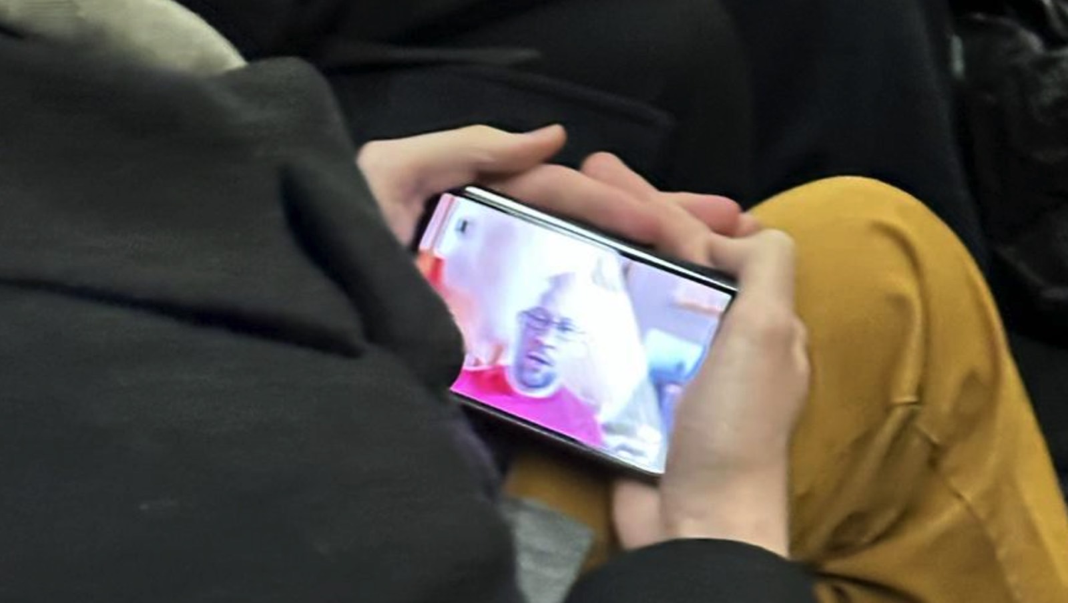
(1) open gripper how much for the smartphone?
Solution: Probably around 86 mm.
